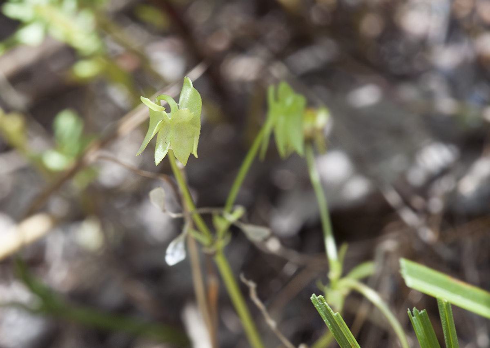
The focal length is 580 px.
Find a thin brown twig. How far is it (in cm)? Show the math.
Pixel: (105, 140)
Edges: (24, 215), (205, 64)
Size in pixels = √((205 - 24)² + (215 - 64)²) = 236 px
Actual size ≈ 4.7 cm
Distance from the camera = focal length · actual size / size in pixels = 580 · 4.7 / 236 = 11.6 cm
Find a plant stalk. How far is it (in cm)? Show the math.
Pixel: (323, 216)
Edges: (308, 142), (337, 280)
Size in pixels = √((337 - 308)² + (280 - 142)²) = 141 px
Actual size ≈ 2.5 cm
Distance from the camera = focal length · actual size / size in pixels = 580 · 2.5 / 141 = 10.3 cm
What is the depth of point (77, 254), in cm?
15.9
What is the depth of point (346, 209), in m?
0.137
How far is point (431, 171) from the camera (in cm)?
13.6
